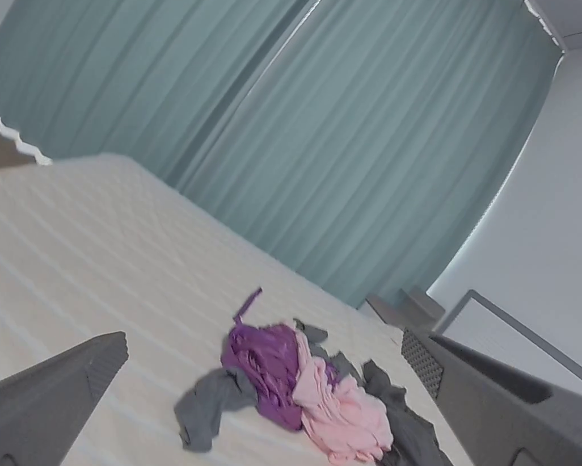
**Pixel column 127, row 172 or pixel column 365, row 100: which one is farther away from the camera?**
pixel column 365, row 100

**i need the depth for pixel column 131, row 427
Report lengths in cm. No need to be exact. Say it as you would aloud.**
thirty-one centimetres

**Does pixel column 486, row 288 fall at a range of less than 300 centimetres from the camera? Answer yes or no.**
yes

**Work out how far pixel column 304, row 262 is from the camera's viewpoint. Report lengths in cm. No need to be exact. Say it as you would aloud.**
one hundred seventy-seven centimetres

**How far off is pixel column 253, row 164 from whoever took this picture? Report lengths in cm. No need to be exact. Say it as you would aloud.**
one hundred fifty-four centimetres

